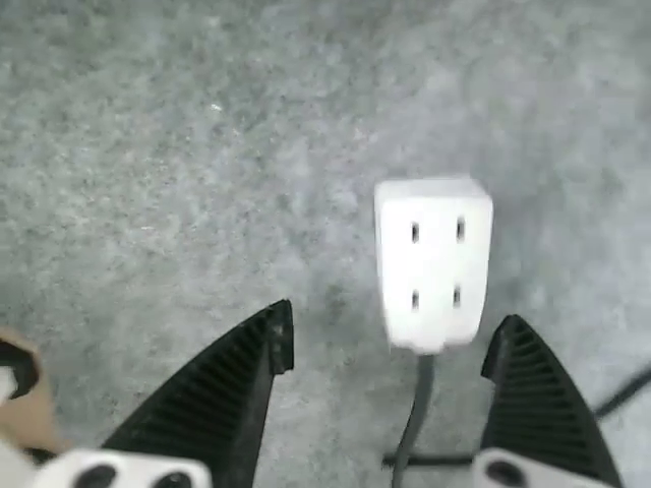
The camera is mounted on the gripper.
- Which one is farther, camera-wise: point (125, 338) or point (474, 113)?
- point (125, 338)
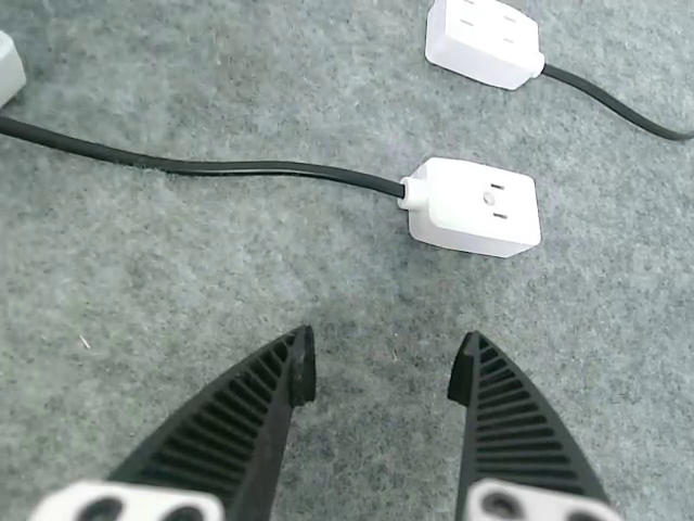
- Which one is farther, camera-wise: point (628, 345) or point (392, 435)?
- point (628, 345)
